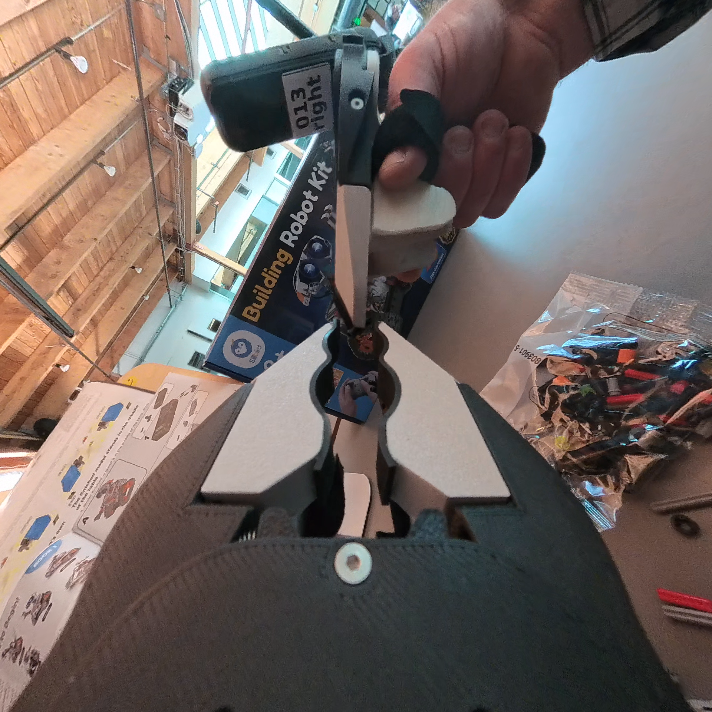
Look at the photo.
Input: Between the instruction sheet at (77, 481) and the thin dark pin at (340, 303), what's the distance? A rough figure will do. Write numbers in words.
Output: Forty centimetres.
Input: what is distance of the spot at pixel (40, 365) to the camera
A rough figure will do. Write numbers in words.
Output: Four hundred thirty-three centimetres.
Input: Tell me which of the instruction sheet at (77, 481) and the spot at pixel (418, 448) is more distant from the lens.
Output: The instruction sheet at (77, 481).
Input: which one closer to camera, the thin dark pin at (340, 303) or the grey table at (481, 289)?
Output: The thin dark pin.
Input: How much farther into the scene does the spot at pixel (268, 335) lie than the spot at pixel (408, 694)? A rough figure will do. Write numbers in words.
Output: Thirty-two centimetres.
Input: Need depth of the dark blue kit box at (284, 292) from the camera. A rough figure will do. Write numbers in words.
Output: Thirty-five centimetres.
